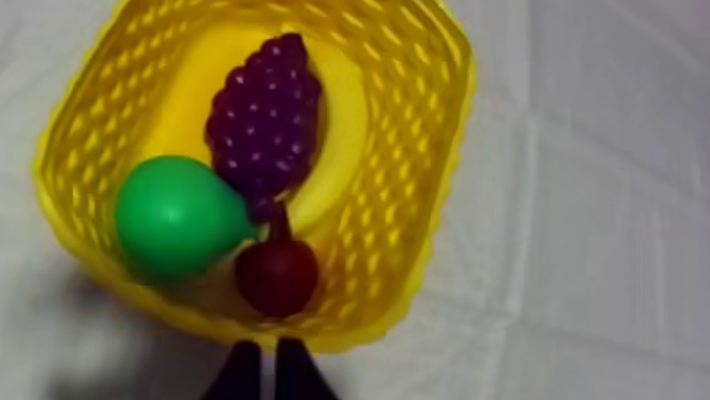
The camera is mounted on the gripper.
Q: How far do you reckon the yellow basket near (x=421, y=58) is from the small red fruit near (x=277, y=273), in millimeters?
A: approximately 150 mm
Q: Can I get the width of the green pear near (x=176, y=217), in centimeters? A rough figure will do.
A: approximately 7 cm
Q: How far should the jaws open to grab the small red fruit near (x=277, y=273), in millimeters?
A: approximately 45 mm
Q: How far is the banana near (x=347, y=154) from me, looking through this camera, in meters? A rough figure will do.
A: approximately 0.31 m
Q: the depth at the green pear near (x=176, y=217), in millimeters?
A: approximately 261 mm
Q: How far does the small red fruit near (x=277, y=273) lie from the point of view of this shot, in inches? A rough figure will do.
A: approximately 11 in
